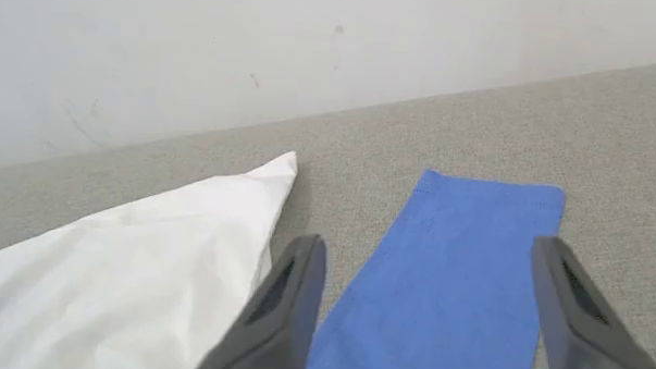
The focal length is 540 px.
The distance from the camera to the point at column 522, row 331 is 26.8 centimetres.
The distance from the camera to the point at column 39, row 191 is 55.9 centimetres.
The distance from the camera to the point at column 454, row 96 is 52.2 centimetres.
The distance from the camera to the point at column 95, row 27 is 70.9 centimetres.
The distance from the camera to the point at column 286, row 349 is 8.6 centimetres.
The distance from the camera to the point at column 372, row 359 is 28.0 centimetres.
